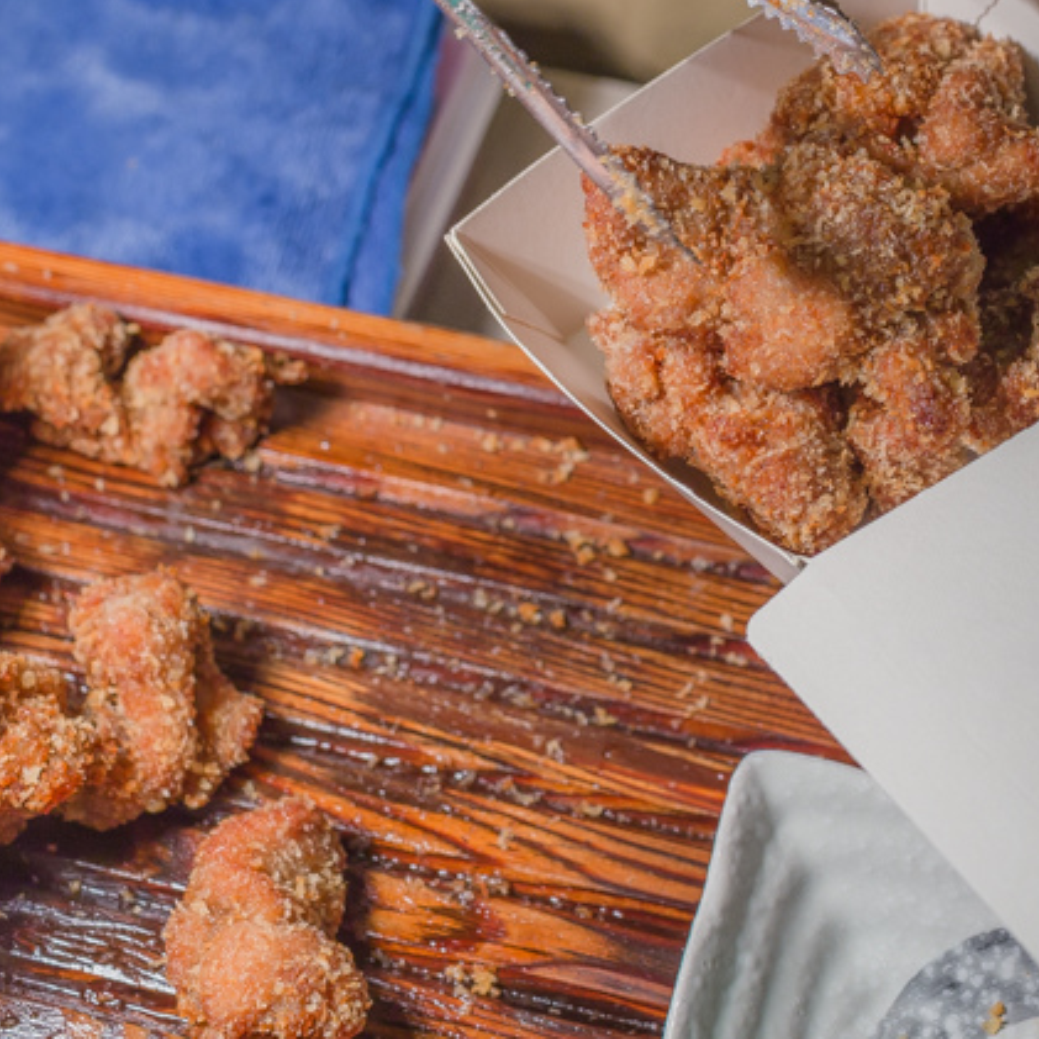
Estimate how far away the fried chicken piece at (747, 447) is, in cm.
62.4
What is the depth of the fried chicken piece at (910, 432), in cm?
61.7
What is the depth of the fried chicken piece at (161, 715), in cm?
66.8
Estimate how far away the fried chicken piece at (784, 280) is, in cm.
62.0
